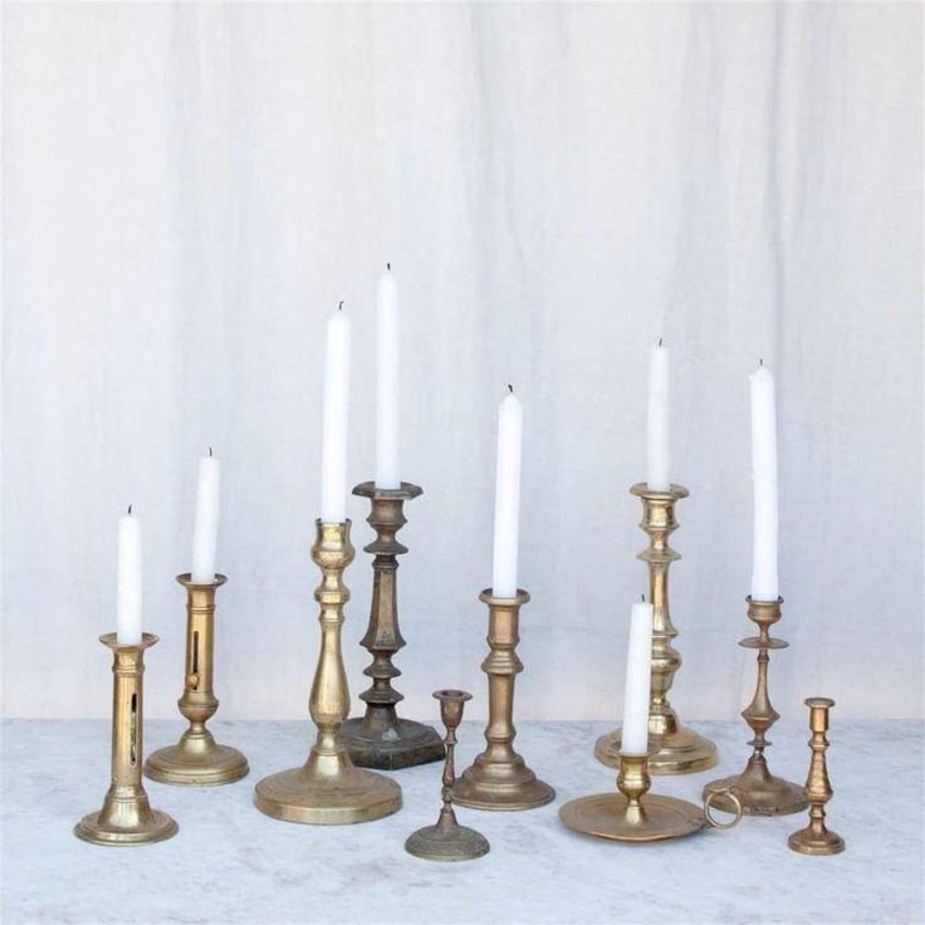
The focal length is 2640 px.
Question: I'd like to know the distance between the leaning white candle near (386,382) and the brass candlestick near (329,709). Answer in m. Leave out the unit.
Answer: 0.30

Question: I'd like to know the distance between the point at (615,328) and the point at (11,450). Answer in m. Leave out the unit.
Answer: 0.60

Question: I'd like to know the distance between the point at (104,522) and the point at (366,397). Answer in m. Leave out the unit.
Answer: 0.28

